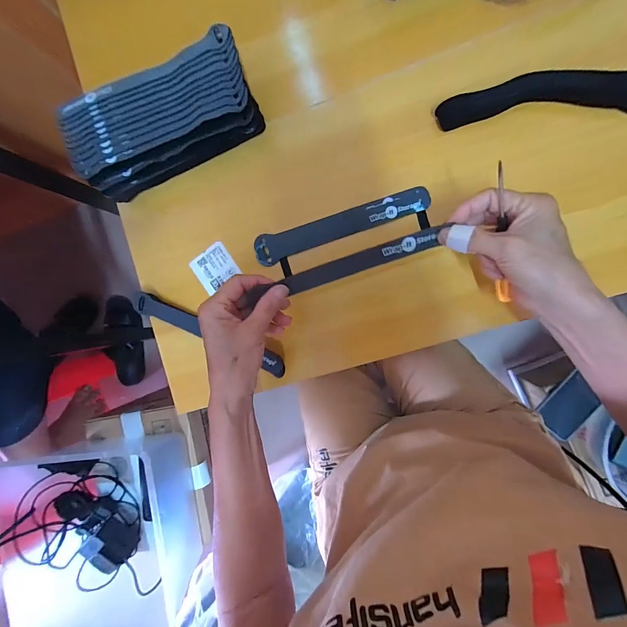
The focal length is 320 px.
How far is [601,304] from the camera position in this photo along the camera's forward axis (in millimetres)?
235

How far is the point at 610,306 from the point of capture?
241 millimetres

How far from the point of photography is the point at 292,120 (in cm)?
37.3

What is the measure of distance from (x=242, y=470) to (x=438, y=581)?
16.7cm

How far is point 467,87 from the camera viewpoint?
341 millimetres

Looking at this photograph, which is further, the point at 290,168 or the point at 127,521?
the point at 127,521

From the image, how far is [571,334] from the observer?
0.260 m

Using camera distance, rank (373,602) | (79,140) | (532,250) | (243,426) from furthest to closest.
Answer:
1. (79,140)
2. (243,426)
3. (532,250)
4. (373,602)

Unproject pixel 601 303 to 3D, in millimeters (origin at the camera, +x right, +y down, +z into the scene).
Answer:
(210, -7, 235)

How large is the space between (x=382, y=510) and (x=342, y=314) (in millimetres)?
218

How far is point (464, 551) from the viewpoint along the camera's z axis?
223 millimetres

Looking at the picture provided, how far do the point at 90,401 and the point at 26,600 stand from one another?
0.387 metres

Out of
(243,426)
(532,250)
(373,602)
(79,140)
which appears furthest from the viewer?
(79,140)

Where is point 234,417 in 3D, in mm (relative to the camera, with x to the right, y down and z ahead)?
(-67, 89, 274)

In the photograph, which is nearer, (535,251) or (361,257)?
(535,251)

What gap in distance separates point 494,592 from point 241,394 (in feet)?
0.695

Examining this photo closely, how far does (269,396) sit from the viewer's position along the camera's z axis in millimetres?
899

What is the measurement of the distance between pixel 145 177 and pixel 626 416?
531mm

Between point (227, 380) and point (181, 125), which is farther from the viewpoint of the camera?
point (181, 125)

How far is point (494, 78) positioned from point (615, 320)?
0.898 ft

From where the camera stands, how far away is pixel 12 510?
55.4 cm

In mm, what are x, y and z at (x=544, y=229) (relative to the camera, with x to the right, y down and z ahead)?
(179, -65, 249)

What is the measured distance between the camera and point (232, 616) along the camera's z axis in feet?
0.867
